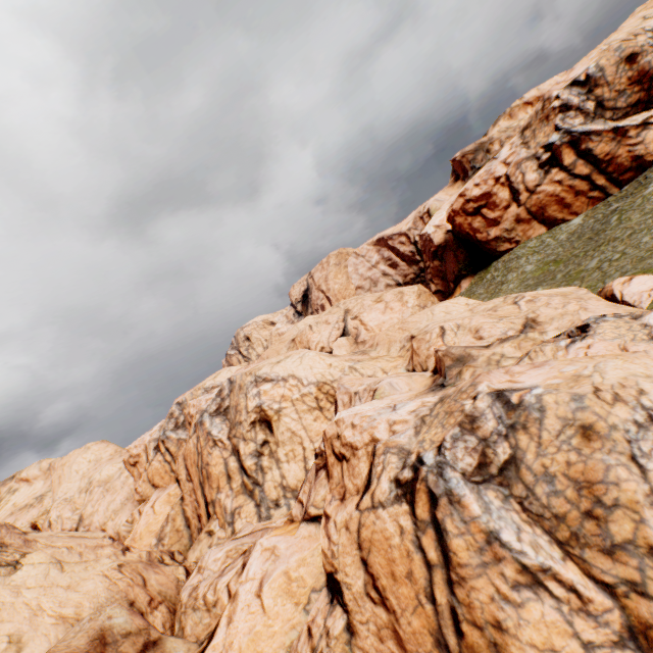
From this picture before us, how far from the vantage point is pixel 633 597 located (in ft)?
20.2

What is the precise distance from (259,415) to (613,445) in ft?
81.8

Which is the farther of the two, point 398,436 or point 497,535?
point 398,436

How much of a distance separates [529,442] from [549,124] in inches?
1775

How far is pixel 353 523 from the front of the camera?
1159cm

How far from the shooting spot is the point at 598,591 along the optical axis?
6465 millimetres

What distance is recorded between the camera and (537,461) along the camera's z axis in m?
8.44

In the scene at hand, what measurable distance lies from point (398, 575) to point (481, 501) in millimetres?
3643

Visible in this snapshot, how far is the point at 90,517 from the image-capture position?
144 ft

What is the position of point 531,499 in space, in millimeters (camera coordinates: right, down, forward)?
(5267, 4453, 8406)

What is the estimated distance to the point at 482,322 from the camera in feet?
77.3

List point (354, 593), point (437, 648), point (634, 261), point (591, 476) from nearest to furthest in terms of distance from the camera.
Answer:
point (591, 476) < point (437, 648) < point (354, 593) < point (634, 261)

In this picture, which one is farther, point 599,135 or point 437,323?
point 599,135

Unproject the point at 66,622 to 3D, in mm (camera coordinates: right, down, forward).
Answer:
(-11283, 12880, 14188)

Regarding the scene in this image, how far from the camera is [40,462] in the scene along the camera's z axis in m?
62.9

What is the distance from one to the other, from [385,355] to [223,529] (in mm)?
20656

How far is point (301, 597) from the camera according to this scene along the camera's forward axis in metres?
14.0

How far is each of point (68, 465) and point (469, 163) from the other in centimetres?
8888

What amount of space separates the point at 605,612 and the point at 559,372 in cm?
567

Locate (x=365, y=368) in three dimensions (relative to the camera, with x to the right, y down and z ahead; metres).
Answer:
(3.53, 3.81, 29.38)

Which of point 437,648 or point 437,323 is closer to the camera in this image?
point 437,648

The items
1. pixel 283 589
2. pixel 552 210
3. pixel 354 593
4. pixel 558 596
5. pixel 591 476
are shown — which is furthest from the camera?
pixel 552 210

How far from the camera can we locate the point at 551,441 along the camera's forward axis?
8328mm
